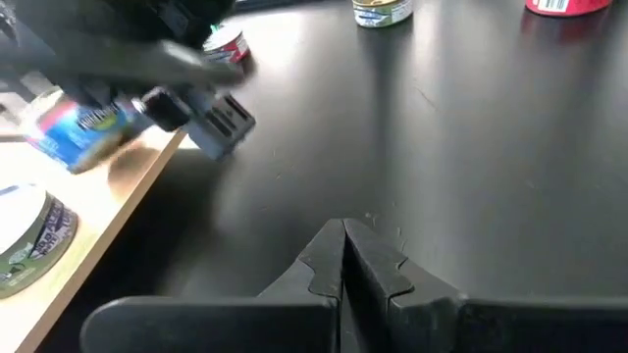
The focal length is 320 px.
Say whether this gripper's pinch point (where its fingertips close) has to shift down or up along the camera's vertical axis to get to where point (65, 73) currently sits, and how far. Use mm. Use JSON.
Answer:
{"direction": "up", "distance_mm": 70}

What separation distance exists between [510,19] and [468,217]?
29.8 centimetres

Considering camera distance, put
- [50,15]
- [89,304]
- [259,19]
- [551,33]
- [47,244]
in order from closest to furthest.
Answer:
[50,15] → [47,244] → [89,304] → [551,33] → [259,19]

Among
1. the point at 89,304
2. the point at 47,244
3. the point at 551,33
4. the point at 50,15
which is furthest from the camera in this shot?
the point at 551,33

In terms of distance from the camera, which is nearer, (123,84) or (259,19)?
(123,84)

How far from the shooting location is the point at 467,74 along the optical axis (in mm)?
333

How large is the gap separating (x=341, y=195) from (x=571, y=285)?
16.0cm

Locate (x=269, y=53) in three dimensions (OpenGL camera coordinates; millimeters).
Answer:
(-70, 190, -477)

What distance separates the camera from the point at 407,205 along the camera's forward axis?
246 millimetres

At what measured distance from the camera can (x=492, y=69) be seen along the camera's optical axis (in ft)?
1.082

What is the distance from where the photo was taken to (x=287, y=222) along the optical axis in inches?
10.38

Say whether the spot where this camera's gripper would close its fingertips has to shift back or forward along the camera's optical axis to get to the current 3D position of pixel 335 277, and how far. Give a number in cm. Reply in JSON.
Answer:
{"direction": "back", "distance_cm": 4.3}

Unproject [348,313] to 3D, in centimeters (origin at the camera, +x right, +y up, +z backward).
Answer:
(2.1, -8.6, -20.4)

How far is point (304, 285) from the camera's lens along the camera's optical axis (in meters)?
0.062

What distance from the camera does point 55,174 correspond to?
1.046 ft

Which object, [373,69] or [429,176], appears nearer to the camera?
[429,176]

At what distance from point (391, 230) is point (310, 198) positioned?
0.244ft

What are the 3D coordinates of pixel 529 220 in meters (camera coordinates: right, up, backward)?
(0.146, -0.027, -0.215)

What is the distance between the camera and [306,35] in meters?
0.484

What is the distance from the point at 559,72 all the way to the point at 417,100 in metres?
0.135

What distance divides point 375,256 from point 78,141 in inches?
10.40

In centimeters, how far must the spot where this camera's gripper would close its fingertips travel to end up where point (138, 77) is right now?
13.3

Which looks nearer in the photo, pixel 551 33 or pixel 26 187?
pixel 26 187

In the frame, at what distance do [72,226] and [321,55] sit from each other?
1.125ft

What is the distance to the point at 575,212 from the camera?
0.212 meters

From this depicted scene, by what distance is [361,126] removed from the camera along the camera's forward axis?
12.59 inches

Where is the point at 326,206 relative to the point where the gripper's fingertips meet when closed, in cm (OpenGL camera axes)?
(-0.2, -0.3, -15.5)
